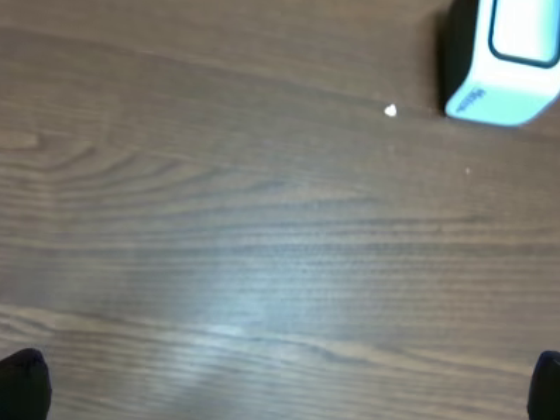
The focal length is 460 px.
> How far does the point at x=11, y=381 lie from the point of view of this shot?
~0.080 metres
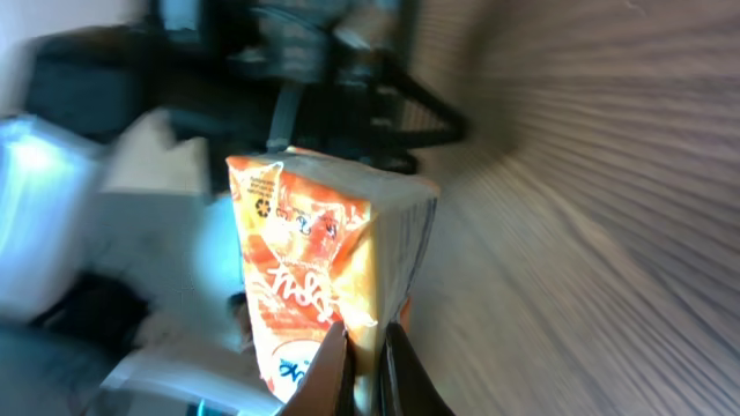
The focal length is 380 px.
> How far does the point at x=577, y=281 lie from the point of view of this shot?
~0.212 metres
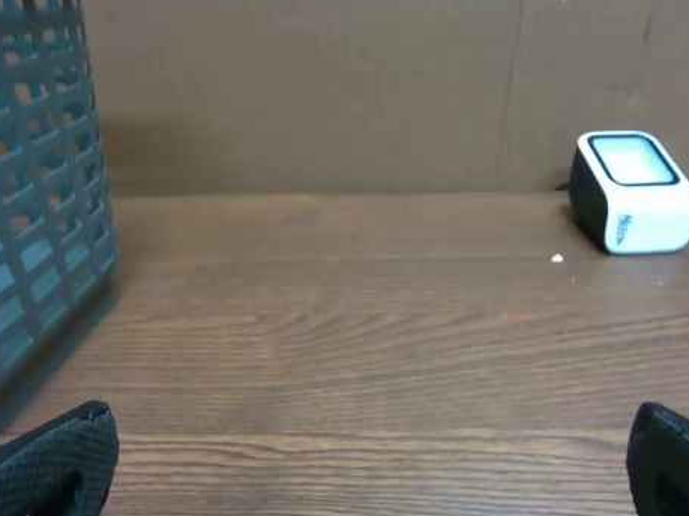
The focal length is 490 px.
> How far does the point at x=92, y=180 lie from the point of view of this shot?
~0.372 metres
